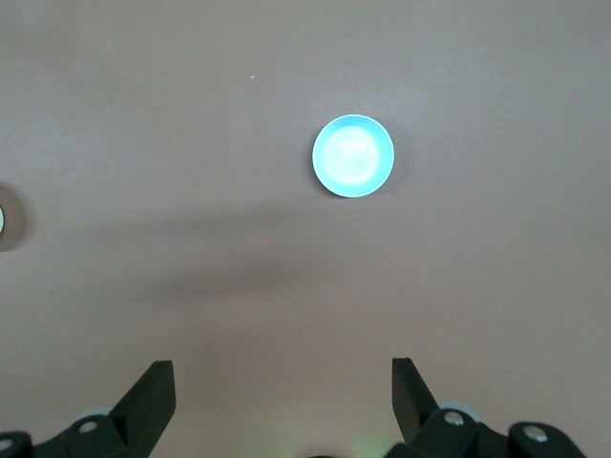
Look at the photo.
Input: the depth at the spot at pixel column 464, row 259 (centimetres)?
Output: About 61.0 cm.
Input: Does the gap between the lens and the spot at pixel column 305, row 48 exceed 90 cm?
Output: No.
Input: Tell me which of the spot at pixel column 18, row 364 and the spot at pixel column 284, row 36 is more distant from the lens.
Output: The spot at pixel column 18, row 364.
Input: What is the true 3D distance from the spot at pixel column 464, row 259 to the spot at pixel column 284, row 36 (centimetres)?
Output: About 45.3 cm.
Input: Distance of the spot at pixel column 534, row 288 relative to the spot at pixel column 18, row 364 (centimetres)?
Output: About 91.9 cm.
